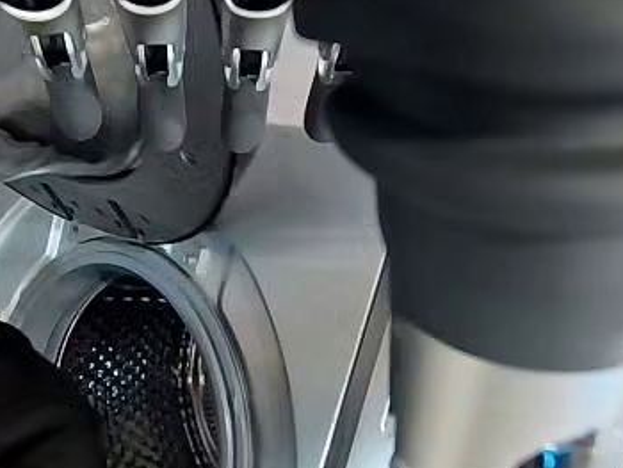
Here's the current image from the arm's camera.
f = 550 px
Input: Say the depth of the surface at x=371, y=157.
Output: The surface at x=371, y=157 sits about 0.076m away.
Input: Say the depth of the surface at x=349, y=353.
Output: The surface at x=349, y=353 sits about 0.364m away.
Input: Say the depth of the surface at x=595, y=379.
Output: The surface at x=595, y=379 sits about 0.084m away.
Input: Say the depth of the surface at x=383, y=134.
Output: The surface at x=383, y=134 sits about 0.073m away.
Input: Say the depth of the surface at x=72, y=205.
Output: The surface at x=72, y=205 sits about 0.435m away.
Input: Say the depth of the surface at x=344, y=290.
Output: The surface at x=344, y=290 sits about 0.370m away.
